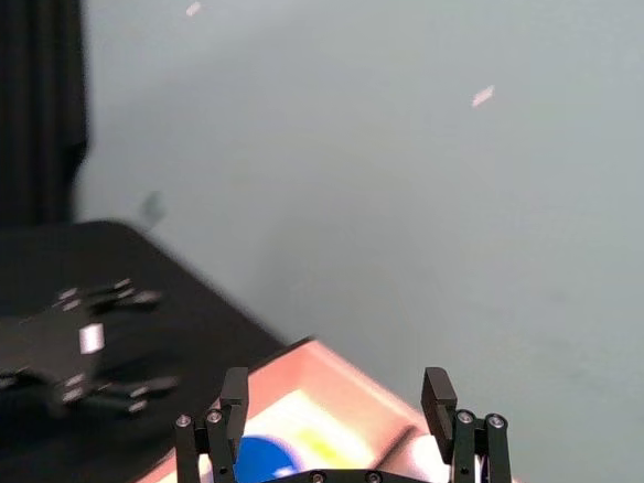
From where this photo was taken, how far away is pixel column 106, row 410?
It's roughly 0.291 m from the lens.
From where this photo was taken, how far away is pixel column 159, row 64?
It's roughly 0.669 m from the lens.
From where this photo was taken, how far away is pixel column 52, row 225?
It's roughly 0.712 m from the lens.
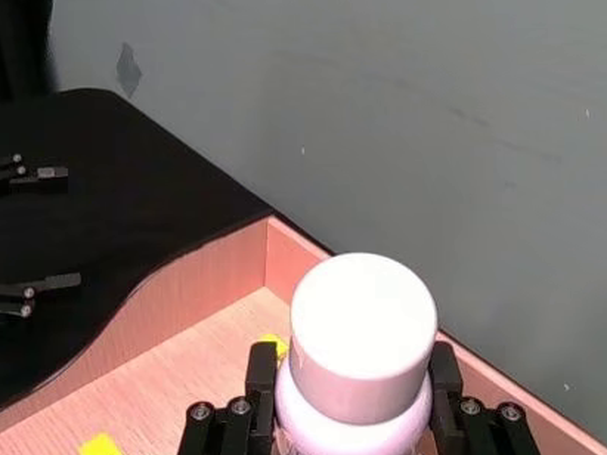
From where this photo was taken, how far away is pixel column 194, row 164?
It's roughly 0.664 m from the lens.
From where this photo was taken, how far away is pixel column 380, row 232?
It's roughly 0.508 m from the lens.
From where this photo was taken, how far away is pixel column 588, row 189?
It's roughly 0.350 m from the lens.
